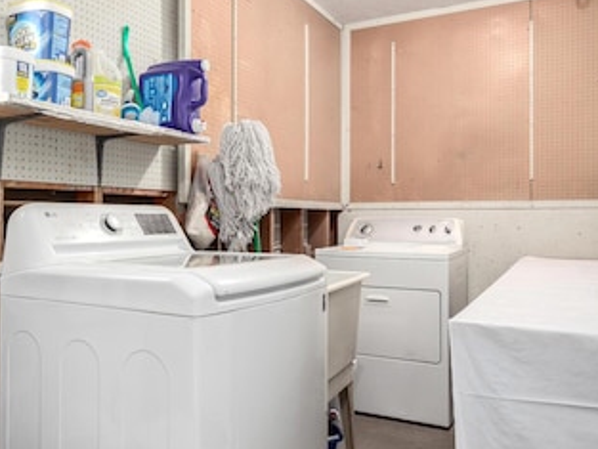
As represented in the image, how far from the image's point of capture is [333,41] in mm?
3938

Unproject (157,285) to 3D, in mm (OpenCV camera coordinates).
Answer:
(-318, 134, 1198)

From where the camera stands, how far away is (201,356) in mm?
1169

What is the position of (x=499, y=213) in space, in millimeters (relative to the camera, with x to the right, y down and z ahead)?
(1271, -82, 3731)

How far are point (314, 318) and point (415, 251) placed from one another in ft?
5.79

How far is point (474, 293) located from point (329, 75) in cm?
177

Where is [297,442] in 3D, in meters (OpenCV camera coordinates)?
(-0.01, 0.60, 1.54)

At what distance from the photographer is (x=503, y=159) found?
371 centimetres

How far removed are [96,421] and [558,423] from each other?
1004 millimetres

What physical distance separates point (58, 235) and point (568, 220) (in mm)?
3130

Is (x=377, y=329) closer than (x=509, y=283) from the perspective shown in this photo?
No

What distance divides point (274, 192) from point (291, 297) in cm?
84

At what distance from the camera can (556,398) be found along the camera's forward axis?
1.21 metres

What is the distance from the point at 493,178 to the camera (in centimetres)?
374

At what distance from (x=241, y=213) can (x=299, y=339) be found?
801mm

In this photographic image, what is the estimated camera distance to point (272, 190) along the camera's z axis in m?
2.25

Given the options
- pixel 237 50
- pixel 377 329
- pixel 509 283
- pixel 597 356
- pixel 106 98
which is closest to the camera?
pixel 597 356

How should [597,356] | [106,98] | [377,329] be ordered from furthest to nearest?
[377,329] > [106,98] > [597,356]

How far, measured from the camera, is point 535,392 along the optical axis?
1.22 m

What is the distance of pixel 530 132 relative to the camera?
12.0ft

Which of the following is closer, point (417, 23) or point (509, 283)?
point (509, 283)

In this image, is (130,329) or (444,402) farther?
(444,402)

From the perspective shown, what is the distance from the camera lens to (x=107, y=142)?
6.43 feet
